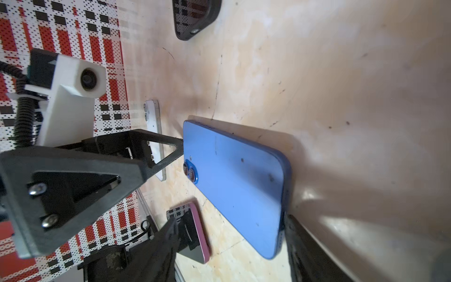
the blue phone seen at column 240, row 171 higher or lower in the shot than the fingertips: Higher.
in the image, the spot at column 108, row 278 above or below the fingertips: Below.
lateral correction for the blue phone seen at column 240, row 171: Right.
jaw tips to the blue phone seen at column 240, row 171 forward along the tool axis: 3.3 centimeters.
